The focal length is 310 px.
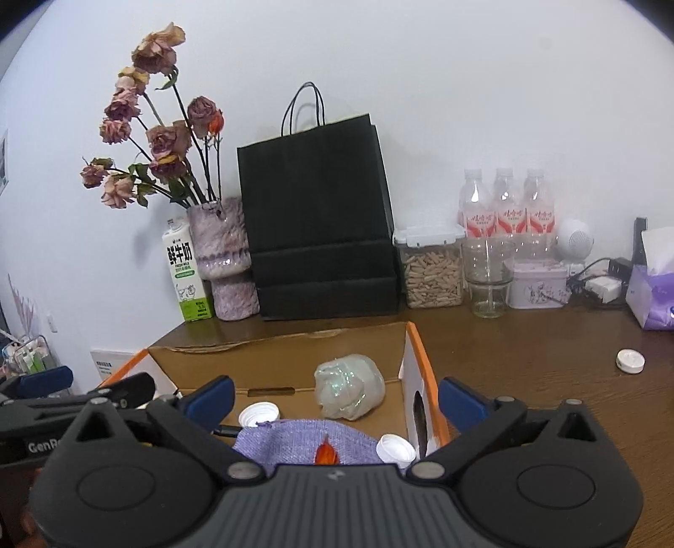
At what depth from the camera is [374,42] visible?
0.449 meters

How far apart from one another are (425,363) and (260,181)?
429mm

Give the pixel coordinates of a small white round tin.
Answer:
(631, 361)

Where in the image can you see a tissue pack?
(653, 294)

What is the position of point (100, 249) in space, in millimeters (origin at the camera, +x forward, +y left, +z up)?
(812, 793, 183)

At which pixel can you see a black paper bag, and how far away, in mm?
(320, 218), 503 mm

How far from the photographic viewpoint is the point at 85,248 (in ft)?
2.727

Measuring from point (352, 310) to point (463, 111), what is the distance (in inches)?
16.90

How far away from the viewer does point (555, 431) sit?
0.064 meters

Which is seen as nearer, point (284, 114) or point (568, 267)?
point (568, 267)

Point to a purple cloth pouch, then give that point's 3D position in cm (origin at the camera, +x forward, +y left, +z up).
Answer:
[295, 441], at (20.3, 3.0, -9.5)

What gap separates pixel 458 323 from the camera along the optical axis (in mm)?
443

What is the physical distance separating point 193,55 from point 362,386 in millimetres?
815

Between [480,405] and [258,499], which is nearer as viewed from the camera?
[258,499]

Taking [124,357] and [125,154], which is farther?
[124,357]

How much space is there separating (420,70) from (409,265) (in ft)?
1.258

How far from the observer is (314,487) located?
0.051 m

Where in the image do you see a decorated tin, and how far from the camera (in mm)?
(539, 284), 426 mm

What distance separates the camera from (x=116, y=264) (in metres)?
0.812

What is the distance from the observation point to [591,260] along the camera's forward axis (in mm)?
475

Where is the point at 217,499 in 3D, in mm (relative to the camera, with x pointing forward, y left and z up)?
(46, 22, -35)

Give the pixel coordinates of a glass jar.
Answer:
(489, 278)

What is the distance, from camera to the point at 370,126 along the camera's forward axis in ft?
1.373
